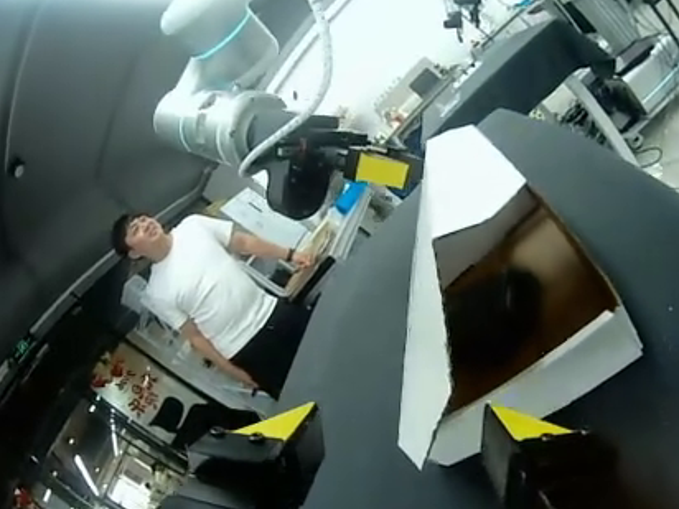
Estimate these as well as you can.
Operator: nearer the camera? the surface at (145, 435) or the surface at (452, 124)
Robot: surface at (452, 124)
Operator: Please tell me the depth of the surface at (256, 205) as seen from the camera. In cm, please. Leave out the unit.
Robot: 453
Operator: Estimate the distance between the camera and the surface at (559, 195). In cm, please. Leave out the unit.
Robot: 27
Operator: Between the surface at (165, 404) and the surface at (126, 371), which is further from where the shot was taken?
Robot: surface at (126, 371)
